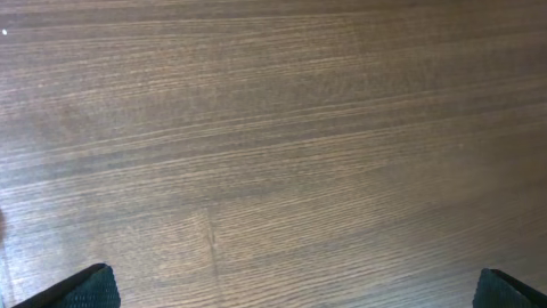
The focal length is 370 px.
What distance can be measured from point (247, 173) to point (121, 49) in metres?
0.152

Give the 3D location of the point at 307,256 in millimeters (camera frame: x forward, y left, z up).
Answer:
(313, -29, -86)

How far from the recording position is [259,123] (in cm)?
32.6

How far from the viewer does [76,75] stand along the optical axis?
31.4 cm

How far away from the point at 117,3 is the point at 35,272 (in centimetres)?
22.8

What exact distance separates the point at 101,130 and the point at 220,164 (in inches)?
3.93

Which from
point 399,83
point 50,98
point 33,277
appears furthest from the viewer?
point 399,83

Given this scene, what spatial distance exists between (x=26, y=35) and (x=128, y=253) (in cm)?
19.9

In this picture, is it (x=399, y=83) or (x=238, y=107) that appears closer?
(x=238, y=107)

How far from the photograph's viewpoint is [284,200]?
31.8cm

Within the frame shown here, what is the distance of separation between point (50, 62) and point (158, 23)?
0.093 metres

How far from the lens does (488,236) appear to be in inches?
13.18

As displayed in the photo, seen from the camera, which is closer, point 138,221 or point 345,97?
point 138,221

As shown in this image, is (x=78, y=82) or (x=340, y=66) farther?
(x=340, y=66)

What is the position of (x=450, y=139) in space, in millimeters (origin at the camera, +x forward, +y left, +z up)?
(346, -171, 14)

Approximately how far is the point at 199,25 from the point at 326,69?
0.397 ft

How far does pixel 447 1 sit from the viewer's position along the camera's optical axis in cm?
37.0

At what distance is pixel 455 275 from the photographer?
1.066 ft

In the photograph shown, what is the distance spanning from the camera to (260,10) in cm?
34.3

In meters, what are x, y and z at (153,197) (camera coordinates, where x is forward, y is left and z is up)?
(0.306, 0.097, -0.035)

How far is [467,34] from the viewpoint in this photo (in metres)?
0.367

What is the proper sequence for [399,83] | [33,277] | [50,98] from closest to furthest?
1. [33,277]
2. [50,98]
3. [399,83]

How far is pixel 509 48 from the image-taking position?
37.1cm
